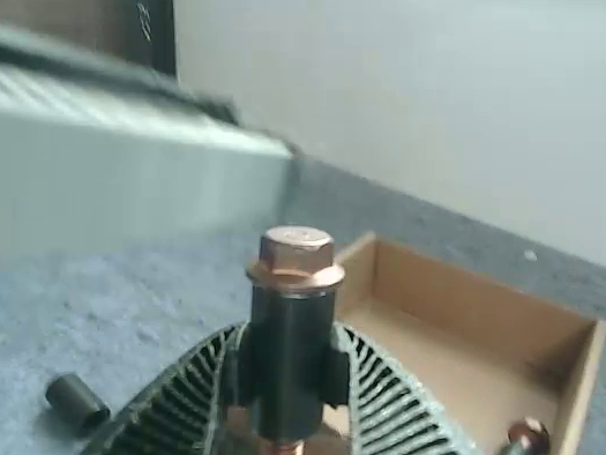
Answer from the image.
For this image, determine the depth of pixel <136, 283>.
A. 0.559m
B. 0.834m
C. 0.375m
C
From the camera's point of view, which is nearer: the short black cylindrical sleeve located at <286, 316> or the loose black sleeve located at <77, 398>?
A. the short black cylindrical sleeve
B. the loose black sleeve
A
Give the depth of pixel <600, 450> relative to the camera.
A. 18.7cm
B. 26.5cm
B
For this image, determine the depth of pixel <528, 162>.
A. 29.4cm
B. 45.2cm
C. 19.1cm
B
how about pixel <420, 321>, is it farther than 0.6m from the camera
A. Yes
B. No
B
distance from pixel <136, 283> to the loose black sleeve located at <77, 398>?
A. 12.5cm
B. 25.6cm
A
